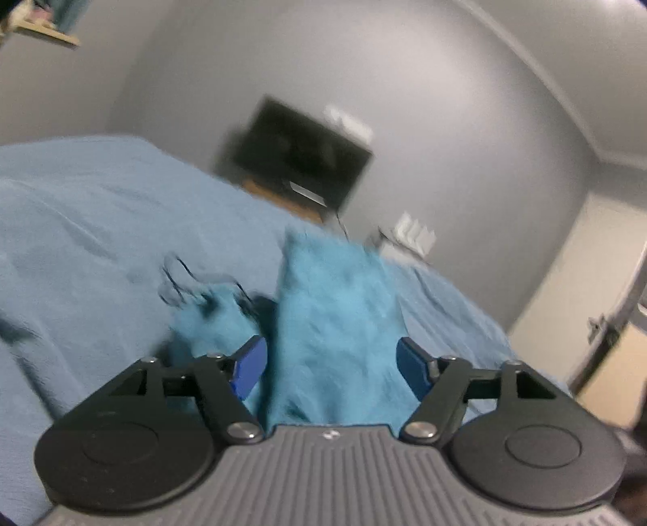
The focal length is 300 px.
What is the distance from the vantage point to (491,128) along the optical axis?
6.358 ft

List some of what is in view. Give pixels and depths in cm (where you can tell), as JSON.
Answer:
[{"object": "door", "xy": [599, 316]}, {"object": "dark drawstring", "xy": [173, 281], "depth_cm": 37.0}, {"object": "dark TV", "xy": [303, 154], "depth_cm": 179.9}, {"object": "teal garment", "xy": [332, 324]}]

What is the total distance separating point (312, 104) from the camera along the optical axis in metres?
1.822

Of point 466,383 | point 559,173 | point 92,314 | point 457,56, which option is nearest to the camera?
point 466,383

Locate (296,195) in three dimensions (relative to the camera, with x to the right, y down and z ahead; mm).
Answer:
(-199, -498, 1901)

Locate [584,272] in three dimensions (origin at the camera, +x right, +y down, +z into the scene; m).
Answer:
(2.357, 0.001, 1.987)

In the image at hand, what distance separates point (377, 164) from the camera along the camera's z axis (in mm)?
1988

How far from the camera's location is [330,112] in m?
1.849

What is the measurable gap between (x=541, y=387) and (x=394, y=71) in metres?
2.285

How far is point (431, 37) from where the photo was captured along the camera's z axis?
5.462ft

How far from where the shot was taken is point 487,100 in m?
1.861

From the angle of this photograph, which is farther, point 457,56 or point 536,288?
point 536,288

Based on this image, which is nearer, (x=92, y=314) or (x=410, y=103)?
(x=92, y=314)

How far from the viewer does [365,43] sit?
1675 mm

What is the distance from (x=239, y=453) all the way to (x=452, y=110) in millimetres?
2417

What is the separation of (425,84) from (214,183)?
1773 millimetres

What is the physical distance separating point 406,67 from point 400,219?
3.798 feet

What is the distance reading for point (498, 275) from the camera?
92.60 inches
